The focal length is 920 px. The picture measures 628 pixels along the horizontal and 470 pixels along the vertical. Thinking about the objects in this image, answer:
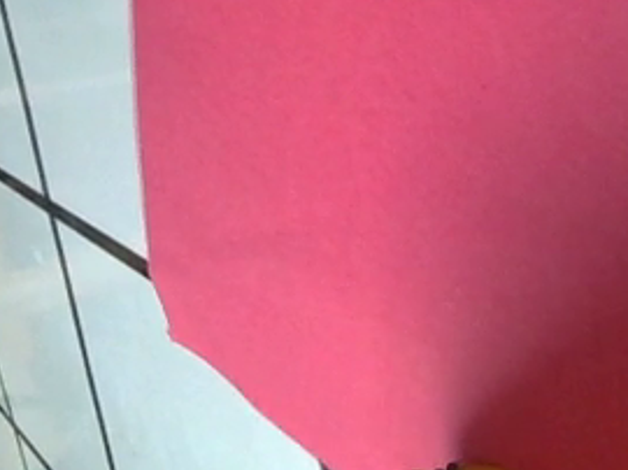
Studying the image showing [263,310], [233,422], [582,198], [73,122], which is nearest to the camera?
[582,198]

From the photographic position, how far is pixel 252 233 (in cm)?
12.0

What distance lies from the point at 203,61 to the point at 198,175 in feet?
0.057

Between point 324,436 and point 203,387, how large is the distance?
0.133 feet

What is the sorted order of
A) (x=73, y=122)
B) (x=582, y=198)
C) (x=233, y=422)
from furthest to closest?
1. (x=73, y=122)
2. (x=233, y=422)
3. (x=582, y=198)

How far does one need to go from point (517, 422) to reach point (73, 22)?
10.5 centimetres

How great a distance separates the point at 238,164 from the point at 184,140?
0.014 m

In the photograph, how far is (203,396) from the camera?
0.521 feet

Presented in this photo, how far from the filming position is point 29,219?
0.218 m

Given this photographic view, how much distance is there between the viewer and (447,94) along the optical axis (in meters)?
0.081

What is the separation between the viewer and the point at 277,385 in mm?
128

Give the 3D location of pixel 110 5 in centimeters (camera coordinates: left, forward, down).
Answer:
(3.0, 14.1, -3.4)

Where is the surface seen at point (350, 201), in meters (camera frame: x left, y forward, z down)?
(-0.004, 0.099, -0.004)

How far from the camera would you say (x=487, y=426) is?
91 mm

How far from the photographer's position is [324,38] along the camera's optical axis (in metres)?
0.094

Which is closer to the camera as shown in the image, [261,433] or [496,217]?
[496,217]

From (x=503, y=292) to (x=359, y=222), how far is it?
21mm

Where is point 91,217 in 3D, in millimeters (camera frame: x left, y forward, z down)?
(41, 179, -3)

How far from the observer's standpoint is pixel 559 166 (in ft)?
0.236

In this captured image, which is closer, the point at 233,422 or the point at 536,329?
the point at 536,329

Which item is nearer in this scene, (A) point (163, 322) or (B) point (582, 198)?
(B) point (582, 198)

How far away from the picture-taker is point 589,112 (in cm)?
6.7
